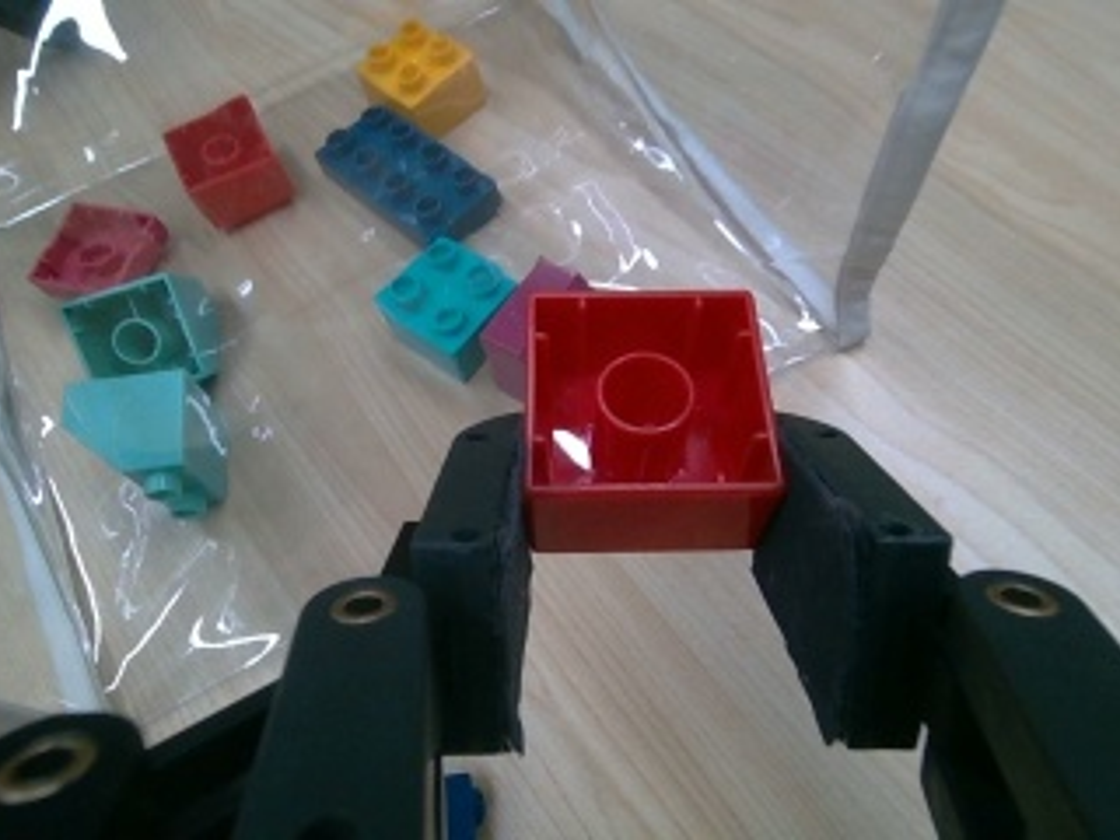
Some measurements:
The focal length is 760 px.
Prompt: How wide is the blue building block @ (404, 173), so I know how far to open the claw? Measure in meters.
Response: 0.031 meters

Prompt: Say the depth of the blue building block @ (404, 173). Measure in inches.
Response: 10.0 inches

